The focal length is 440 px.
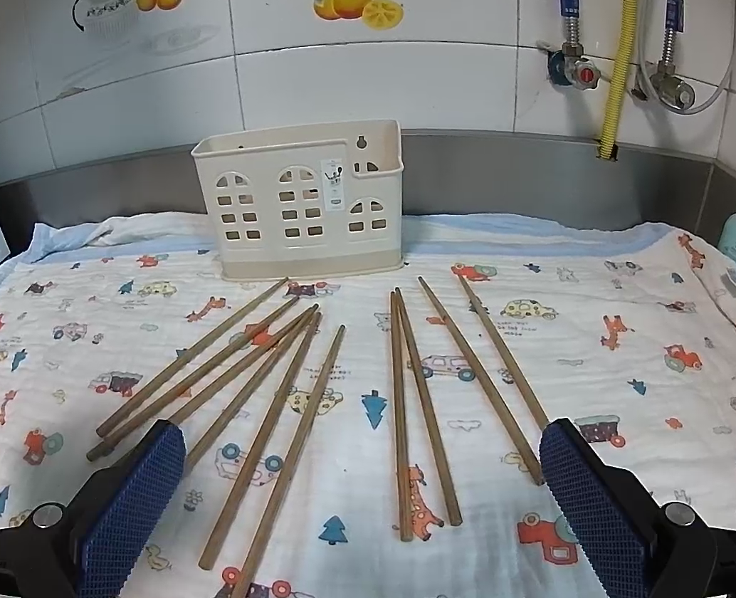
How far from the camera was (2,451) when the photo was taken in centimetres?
25.6

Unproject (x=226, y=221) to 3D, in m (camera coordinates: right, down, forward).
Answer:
(-0.138, -0.077, 0.410)

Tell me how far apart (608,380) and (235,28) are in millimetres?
531

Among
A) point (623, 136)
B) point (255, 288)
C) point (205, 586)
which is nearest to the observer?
point (205, 586)

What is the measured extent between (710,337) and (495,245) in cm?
26.4

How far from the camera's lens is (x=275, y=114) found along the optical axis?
0.494 metres

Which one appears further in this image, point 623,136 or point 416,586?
point 623,136

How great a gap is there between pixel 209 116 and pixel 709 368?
61.6cm

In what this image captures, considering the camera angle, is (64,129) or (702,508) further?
(64,129)

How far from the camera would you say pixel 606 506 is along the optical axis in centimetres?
7.1

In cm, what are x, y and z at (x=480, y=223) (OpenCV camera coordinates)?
(13.6, -9.1, 51.4)

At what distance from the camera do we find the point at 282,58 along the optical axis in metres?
0.451

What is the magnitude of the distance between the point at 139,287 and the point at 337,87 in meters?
0.325

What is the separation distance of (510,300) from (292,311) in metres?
0.204

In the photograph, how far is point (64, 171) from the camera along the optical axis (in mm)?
512

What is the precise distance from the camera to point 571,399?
29.9 cm

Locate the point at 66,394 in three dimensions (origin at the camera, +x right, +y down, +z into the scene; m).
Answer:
(-0.267, 0.084, 0.316)

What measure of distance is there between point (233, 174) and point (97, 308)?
22.0 centimetres

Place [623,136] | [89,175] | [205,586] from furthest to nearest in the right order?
1. [89,175]
2. [623,136]
3. [205,586]

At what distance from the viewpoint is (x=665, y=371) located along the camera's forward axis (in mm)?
309

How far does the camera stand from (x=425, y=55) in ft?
1.456

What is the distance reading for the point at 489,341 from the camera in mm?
357

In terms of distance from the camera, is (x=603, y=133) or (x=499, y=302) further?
(x=603, y=133)
